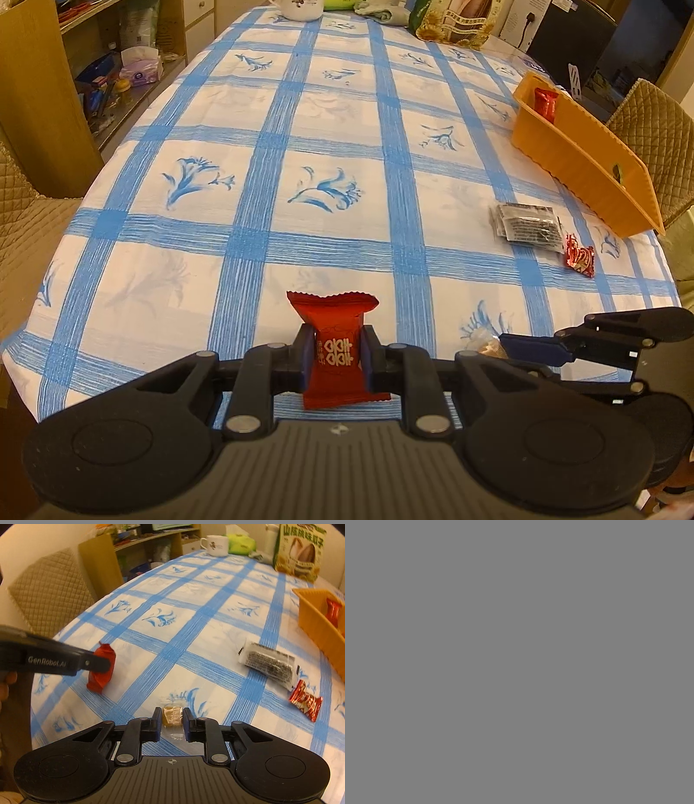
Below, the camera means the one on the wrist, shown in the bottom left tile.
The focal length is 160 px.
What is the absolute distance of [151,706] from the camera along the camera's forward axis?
0.604 feet

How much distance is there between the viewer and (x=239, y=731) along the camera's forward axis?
7.6 centimetres

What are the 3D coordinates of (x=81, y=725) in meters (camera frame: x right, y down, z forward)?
(-0.118, 0.068, 0.177)

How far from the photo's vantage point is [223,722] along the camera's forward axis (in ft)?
0.536

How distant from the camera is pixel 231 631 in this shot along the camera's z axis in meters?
0.240

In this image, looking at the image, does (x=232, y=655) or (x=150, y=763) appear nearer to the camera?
(x=150, y=763)

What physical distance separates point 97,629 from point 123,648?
0.093 metres

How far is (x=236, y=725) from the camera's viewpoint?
0.083 m

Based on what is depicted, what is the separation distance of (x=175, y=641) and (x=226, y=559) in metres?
0.469

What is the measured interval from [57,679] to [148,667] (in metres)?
0.167

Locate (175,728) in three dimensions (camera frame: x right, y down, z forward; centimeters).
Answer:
(0.3, 5.9, 16.2)

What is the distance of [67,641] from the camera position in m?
0.280

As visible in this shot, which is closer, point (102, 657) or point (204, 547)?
point (102, 657)

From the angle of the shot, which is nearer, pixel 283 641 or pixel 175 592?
pixel 283 641

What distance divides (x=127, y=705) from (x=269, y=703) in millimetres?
174

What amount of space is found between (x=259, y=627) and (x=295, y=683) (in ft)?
0.396

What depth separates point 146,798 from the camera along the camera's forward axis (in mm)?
37

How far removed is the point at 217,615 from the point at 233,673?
0.124m

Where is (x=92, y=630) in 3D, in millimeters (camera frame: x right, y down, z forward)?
(-158, -84, 285)

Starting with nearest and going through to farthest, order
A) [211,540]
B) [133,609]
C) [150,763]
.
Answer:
[150,763] < [133,609] < [211,540]

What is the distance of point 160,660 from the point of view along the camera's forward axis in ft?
0.722

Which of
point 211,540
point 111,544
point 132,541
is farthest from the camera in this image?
point 132,541

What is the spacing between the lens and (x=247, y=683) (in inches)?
7.33
